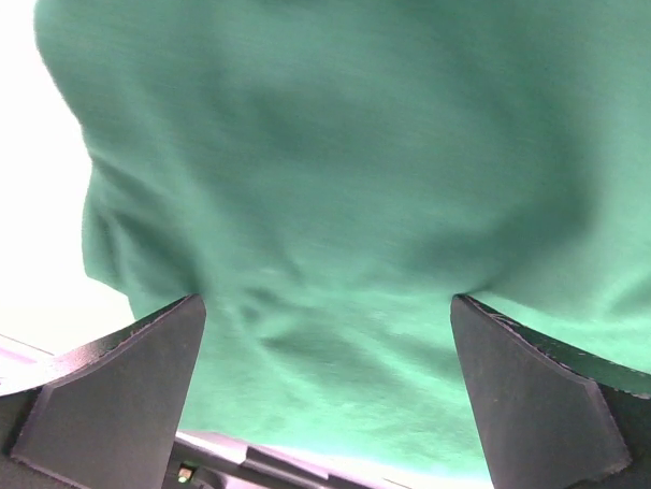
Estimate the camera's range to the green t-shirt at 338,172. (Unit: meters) 0.126
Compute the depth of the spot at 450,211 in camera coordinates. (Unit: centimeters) 13.0
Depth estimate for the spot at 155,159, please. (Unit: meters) 0.122
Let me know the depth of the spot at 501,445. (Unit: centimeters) 10.5
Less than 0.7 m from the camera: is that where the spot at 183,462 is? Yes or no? Yes.
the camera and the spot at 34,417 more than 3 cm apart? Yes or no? Yes.
